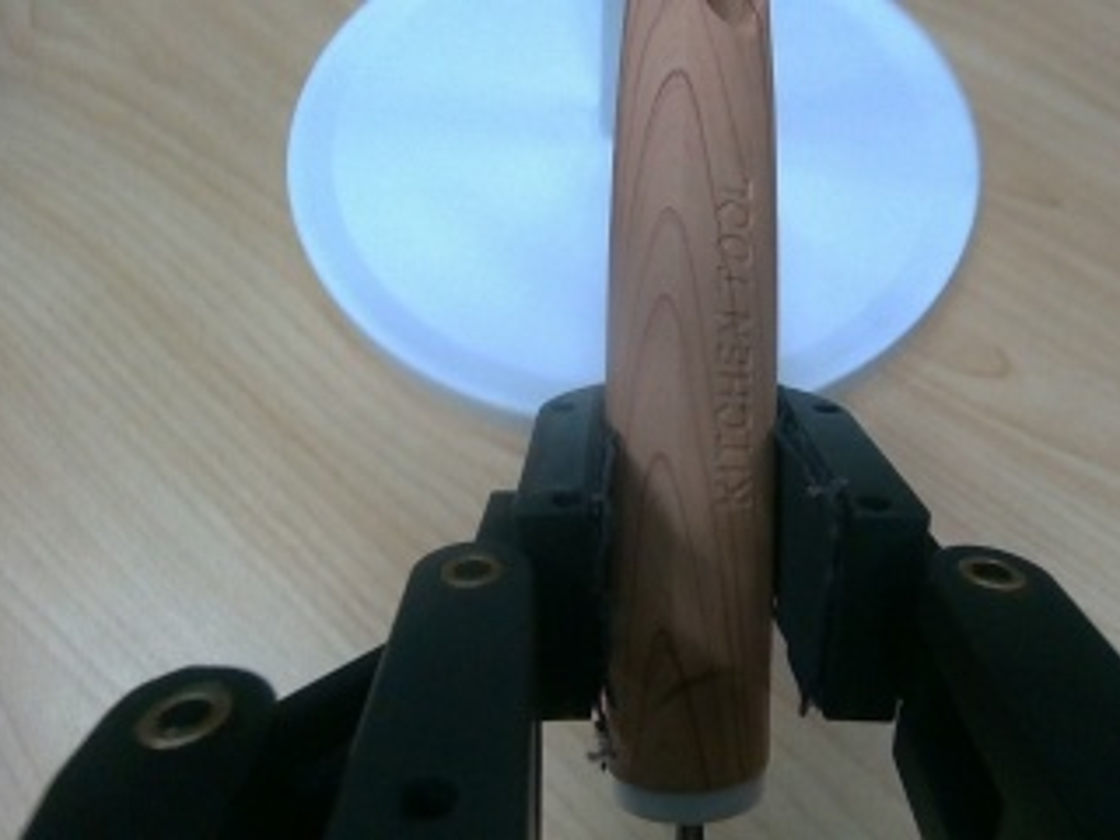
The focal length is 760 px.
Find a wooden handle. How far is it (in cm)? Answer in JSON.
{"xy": [691, 299], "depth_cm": 9.1}
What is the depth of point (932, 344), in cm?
21.0
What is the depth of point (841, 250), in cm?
21.2
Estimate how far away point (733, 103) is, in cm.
9.2
